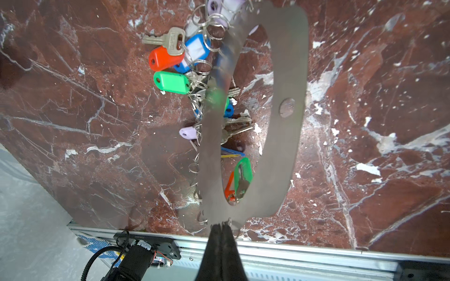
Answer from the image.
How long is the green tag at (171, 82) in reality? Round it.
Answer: 5 centimetres
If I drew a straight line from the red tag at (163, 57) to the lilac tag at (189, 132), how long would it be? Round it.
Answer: 9 centimetres
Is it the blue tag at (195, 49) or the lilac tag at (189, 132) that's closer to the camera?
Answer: the blue tag
